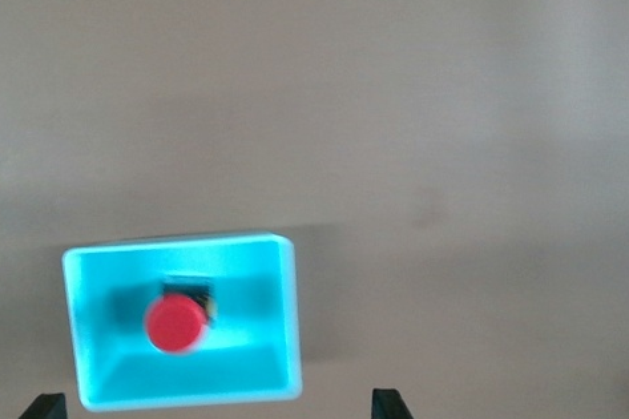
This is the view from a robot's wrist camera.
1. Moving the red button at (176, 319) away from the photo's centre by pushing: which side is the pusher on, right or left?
right
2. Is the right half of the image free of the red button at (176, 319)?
yes
